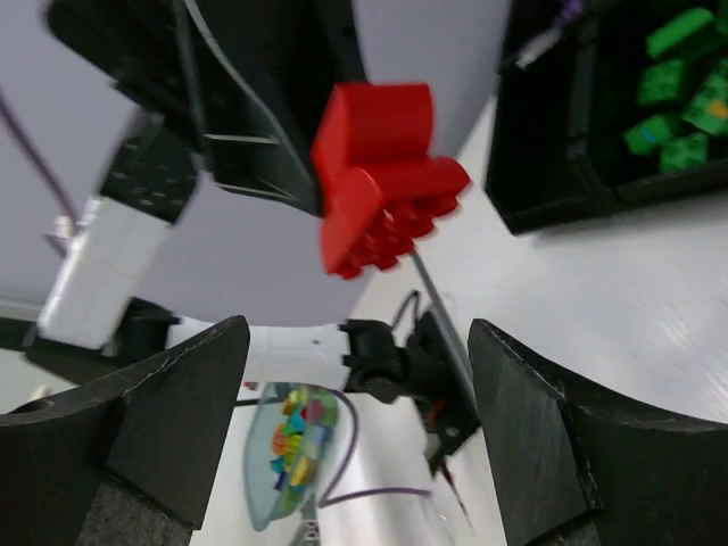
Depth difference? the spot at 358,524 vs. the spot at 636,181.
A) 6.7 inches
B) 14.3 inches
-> B) 14.3 inches
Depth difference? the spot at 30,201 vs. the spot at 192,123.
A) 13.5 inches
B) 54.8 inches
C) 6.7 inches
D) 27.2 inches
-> A) 13.5 inches
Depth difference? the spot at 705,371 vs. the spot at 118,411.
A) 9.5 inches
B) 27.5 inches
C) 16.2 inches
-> A) 9.5 inches
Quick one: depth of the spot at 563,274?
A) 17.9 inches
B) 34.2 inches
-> A) 17.9 inches
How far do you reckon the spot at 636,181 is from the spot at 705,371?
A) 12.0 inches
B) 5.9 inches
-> B) 5.9 inches
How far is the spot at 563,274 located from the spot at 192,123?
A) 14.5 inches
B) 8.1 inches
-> A) 14.5 inches
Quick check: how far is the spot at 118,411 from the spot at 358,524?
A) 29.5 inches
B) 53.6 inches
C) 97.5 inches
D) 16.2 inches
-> A) 29.5 inches
